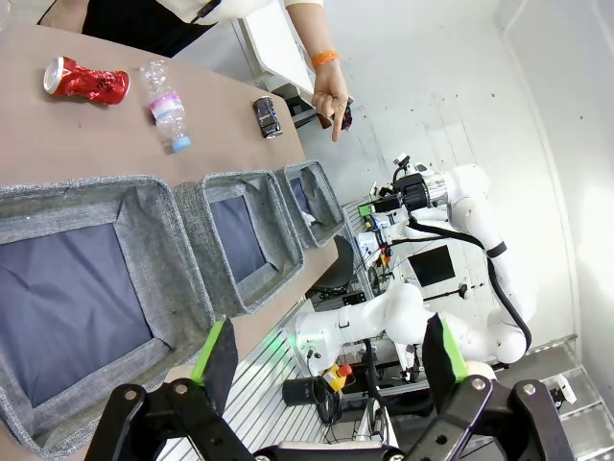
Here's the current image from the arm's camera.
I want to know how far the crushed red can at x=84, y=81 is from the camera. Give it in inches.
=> Approximately 13.8 in.
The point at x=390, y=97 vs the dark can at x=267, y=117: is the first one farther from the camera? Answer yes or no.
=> Yes
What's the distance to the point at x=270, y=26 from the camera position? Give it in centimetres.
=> The depth is 130.4 cm.
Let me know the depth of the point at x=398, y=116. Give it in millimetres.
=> Approximately 3558 mm.
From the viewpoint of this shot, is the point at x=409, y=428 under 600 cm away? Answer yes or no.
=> Yes
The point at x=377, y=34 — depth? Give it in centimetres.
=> Estimated at 315.8 cm.
